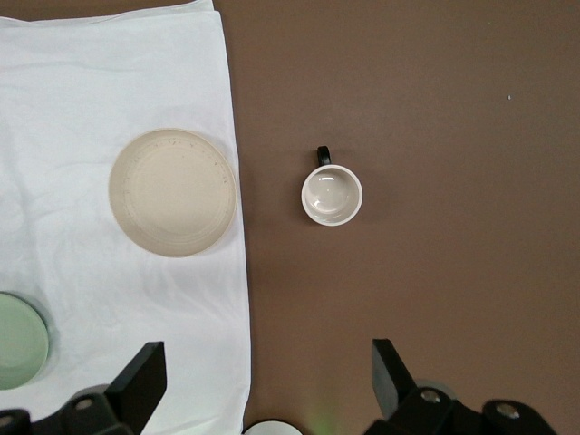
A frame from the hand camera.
How much distance separates the camera from point (205, 178)? No need to be exact. -> 0.62 m
Point (214, 408) vs point (221, 72): is the first one nearer the camera? -> no
Need depth of point (202, 348) from the camera. No need to be exact. -> 0.67 m
Point (205, 178) from point (151, 76), distance? No need to be exact. -> 0.20 m
